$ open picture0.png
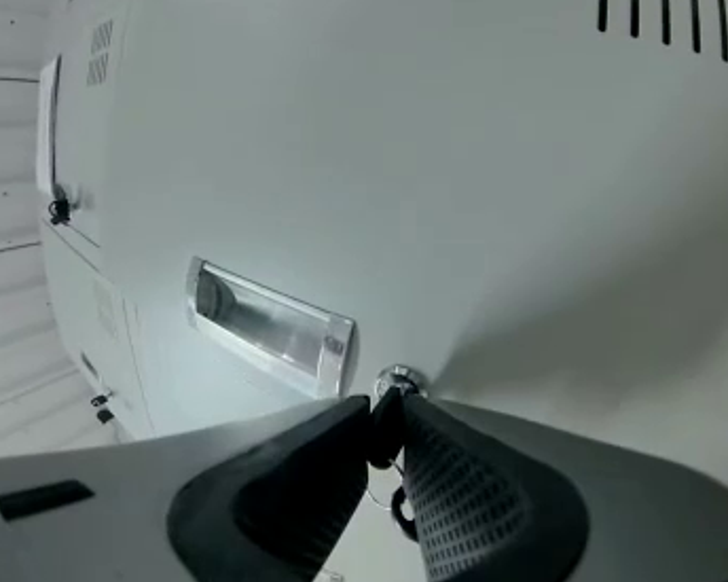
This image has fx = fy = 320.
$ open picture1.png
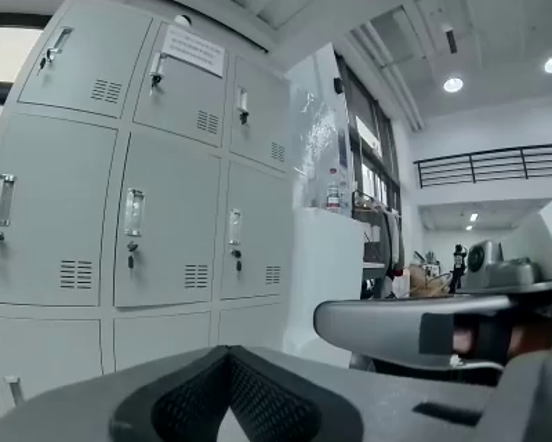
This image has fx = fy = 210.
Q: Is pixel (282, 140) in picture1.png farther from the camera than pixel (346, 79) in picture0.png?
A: yes
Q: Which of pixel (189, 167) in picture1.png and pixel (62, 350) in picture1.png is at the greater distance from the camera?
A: pixel (189, 167) in picture1.png
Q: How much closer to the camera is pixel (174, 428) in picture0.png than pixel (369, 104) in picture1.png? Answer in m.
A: 4.207 metres
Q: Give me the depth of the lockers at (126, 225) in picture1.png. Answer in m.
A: 0.381 metres
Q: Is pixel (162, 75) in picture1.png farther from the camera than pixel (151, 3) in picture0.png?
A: yes
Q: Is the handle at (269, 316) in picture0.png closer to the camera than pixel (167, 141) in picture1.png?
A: yes
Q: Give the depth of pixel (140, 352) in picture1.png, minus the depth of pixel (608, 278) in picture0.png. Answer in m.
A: 0.276 metres
